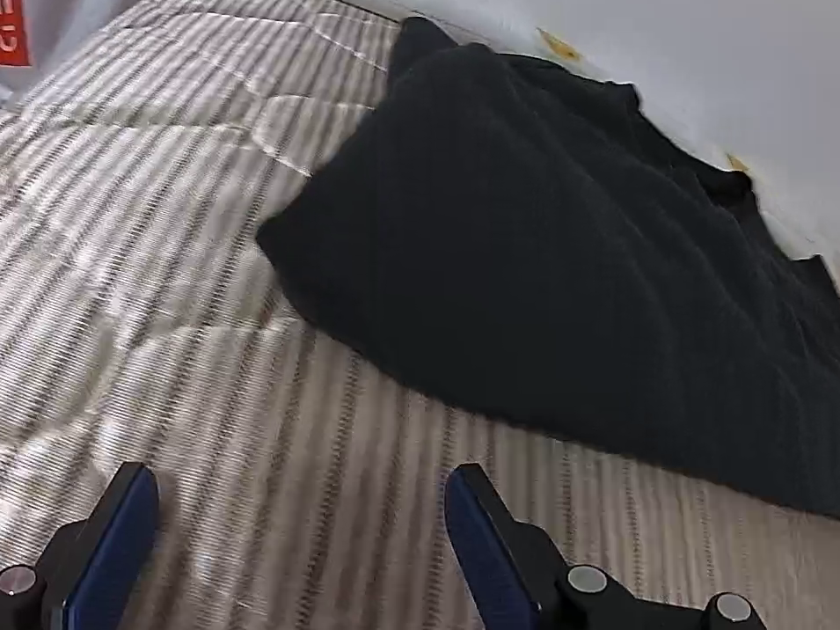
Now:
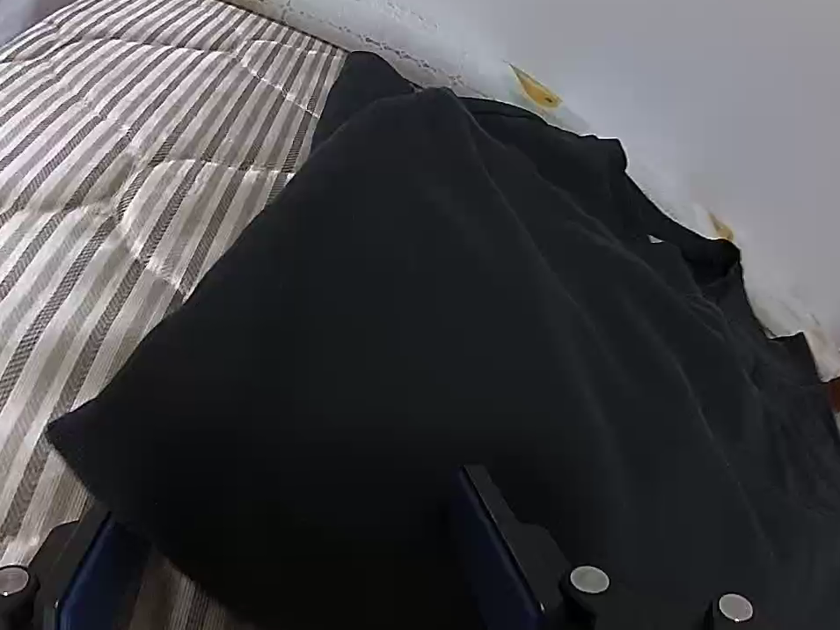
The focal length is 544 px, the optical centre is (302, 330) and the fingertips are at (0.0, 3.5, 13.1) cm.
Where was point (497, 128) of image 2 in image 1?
[531, 77]
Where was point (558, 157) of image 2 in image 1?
[584, 100]
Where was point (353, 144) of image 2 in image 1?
[415, 89]
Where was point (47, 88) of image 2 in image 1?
[169, 47]
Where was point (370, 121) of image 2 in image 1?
[427, 72]
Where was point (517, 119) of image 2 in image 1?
[546, 70]
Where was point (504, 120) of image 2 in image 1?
[536, 71]
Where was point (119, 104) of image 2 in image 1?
[231, 58]
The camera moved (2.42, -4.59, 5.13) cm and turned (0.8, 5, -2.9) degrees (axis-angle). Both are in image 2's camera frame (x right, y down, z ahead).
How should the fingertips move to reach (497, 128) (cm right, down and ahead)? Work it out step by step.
In image 1: (531, 77)
Lens distortion: too large to triangulate
Depth ~ 28.3 cm
Right of the camera ~ 11.2 cm
Down from the camera ~ -11.6 cm
From the fingertips = (right, down, depth) - fingertips = (11.2, -11.6, 28.3) - (0.0, 3.5, 13.1) = (11.2, -15.1, 15.2) cm
Between the fingers? no
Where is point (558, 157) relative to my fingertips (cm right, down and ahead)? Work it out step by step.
In image 1: (584, 100)
Lens distortion: too large to triangulate
Depth ~ 29.6 cm
Right of the camera ~ 15.7 cm
Down from the camera ~ -10.6 cm
From the fingertips = (right, down, depth) - fingertips = (15.7, -10.6, 29.6) - (0.0, 3.5, 13.1) = (15.7, -14.1, 16.5) cm
Between the fingers? no
